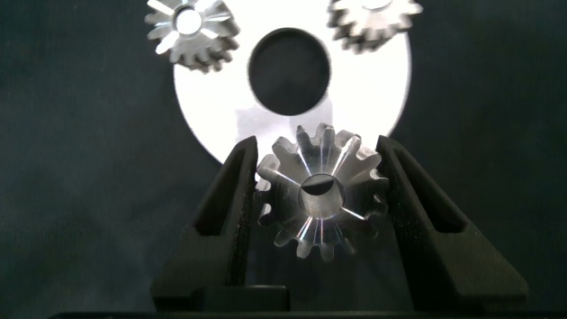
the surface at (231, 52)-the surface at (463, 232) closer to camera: surface at (463, 232)
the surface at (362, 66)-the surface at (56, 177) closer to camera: surface at (362, 66)
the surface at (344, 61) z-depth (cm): 17.2
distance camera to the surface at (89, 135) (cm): 19.3
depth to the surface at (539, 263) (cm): 18.9
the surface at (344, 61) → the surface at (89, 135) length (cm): 17.0
